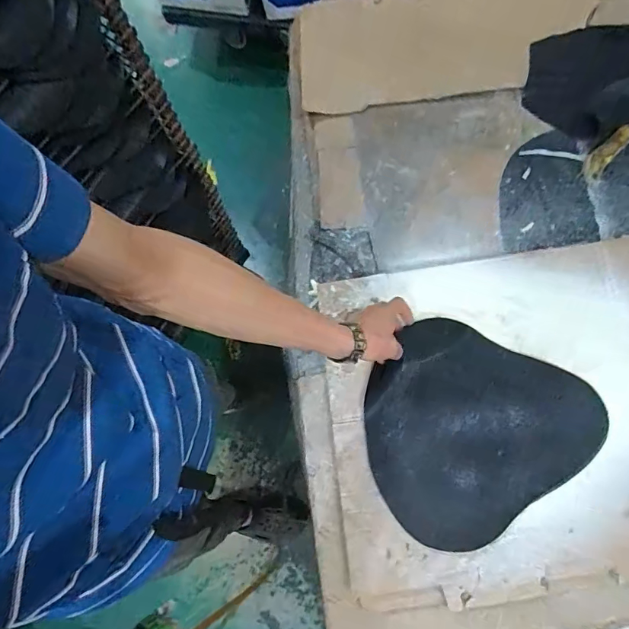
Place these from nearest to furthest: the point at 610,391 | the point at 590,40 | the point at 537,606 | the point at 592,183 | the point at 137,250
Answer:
1. the point at 137,250
2. the point at 537,606
3. the point at 610,391
4. the point at 592,183
5. the point at 590,40

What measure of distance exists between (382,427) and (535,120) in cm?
62.0

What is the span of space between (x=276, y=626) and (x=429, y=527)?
90.6 centimetres

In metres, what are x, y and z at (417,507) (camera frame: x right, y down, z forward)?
(0.149, 0.278, 0.561)

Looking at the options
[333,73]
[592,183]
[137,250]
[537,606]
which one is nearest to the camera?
[137,250]

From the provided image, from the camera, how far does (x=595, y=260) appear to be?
65.6 centimetres

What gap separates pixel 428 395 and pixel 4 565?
1.660ft

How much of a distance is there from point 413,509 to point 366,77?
0.863 m

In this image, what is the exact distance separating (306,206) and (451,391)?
435mm

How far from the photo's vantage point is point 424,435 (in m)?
0.605

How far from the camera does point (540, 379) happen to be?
60.8 cm

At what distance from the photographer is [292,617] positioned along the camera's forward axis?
1.160m

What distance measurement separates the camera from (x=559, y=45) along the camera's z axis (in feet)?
2.594

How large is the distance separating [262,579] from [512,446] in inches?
38.35

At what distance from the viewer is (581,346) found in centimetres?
61.5

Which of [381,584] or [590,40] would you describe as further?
[590,40]

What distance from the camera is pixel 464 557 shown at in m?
0.526

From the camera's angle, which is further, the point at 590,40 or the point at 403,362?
the point at 590,40

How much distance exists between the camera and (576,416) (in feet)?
1.902

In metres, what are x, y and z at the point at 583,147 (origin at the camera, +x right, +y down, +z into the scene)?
(0.480, -0.289, 0.737)

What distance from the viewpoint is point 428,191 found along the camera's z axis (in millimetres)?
755

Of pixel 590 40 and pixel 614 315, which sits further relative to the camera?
pixel 590 40

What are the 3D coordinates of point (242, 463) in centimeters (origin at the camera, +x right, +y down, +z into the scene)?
(-21.9, 48.4, 133.8)
